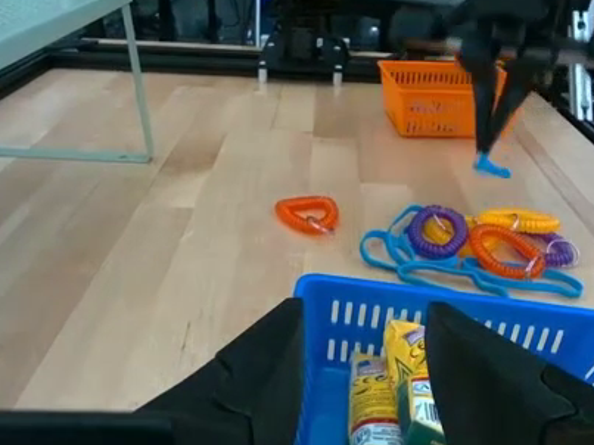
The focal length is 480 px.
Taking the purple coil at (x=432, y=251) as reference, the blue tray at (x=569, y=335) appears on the right side in the photo.
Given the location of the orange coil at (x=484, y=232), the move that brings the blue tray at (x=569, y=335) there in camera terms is 4 millimeters left, 55 millimeters up and 117 millimeters forward.
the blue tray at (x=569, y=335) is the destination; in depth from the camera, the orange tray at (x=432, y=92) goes closer
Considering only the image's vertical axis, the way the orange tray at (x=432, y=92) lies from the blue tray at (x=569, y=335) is up.
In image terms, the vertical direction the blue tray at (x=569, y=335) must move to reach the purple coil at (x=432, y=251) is up.
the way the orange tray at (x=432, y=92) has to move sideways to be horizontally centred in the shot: left.
